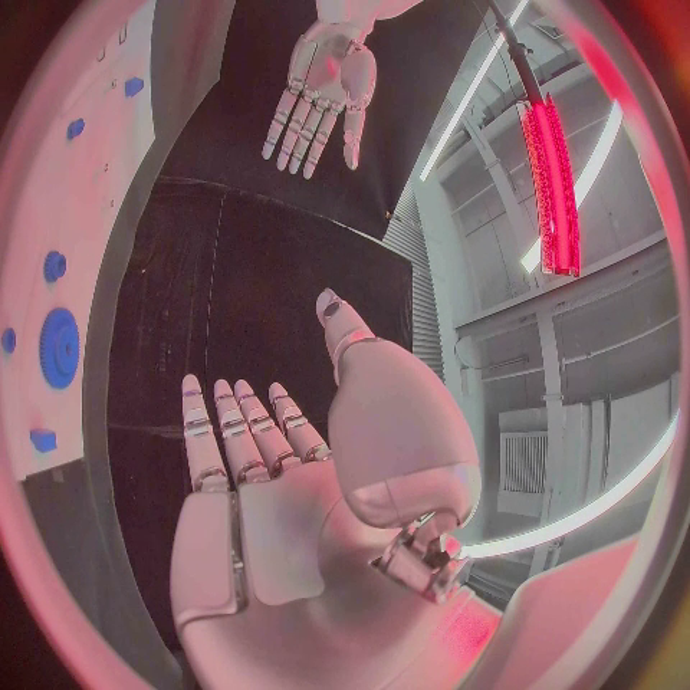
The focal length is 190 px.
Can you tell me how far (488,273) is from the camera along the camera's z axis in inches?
75.04

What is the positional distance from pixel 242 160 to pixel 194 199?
0.243 meters

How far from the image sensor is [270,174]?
707mm

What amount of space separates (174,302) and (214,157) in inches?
20.37

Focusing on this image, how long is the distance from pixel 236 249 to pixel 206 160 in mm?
370

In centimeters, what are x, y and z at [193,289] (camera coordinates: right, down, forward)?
(-53.7, -16.4, 58.8)

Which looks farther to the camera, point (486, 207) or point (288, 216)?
point (486, 207)

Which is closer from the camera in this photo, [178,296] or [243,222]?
[178,296]

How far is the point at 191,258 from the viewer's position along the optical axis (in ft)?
1.890

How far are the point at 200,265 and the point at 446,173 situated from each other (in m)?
3.069

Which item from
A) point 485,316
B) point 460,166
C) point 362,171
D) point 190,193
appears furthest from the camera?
point 460,166

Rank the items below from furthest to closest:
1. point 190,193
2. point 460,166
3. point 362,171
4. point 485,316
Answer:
point 460,166, point 485,316, point 362,171, point 190,193

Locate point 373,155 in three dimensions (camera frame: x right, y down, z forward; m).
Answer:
(0.181, -0.790, 0.819)

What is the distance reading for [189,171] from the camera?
528mm

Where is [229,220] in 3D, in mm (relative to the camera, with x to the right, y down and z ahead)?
(-441, -403, 650)

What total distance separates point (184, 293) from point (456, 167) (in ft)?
10.844

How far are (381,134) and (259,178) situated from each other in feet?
2.063

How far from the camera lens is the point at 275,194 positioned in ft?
2.479

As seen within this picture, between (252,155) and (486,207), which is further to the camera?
(486,207)

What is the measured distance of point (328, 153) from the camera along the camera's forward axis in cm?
74.9

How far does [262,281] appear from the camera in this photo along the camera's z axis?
706 millimetres

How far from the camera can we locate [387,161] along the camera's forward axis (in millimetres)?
861

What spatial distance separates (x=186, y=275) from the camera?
56.8 cm
